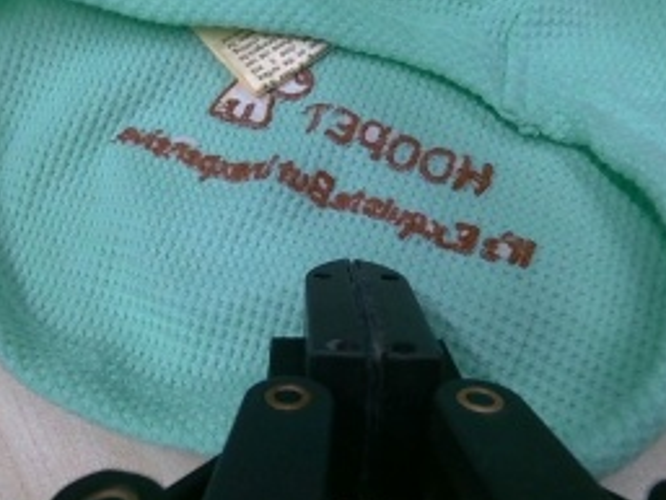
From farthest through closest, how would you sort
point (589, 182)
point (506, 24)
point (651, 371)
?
point (506, 24)
point (589, 182)
point (651, 371)

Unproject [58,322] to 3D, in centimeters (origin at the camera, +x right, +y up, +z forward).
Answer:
(-4.8, -1.3, 9.5)

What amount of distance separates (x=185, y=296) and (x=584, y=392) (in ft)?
0.22

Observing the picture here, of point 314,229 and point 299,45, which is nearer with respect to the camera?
point 314,229

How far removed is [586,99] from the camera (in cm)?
12.8

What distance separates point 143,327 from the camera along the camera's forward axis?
0.09m

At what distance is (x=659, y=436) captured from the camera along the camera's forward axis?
87mm

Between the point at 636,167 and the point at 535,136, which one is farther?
the point at 535,136

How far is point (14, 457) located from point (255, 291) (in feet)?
0.20

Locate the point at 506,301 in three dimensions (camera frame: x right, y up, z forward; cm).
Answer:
(2.8, -0.9, 9.5)

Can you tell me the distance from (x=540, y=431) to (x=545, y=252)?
5.5 cm

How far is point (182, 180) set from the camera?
10.5 cm

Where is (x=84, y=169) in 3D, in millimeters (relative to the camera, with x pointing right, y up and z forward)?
(-49, 16, 109)

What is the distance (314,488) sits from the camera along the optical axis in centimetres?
5.4

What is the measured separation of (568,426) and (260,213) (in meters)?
0.06

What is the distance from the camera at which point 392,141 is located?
128 mm

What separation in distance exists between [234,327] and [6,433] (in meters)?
0.06

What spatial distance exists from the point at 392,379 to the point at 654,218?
5.9 cm

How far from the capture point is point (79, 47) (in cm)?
12.2

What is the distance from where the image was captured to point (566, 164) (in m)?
0.12

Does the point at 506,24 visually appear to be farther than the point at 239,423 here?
Yes

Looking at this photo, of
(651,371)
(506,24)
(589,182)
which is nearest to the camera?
(651,371)

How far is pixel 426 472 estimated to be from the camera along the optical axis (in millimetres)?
73
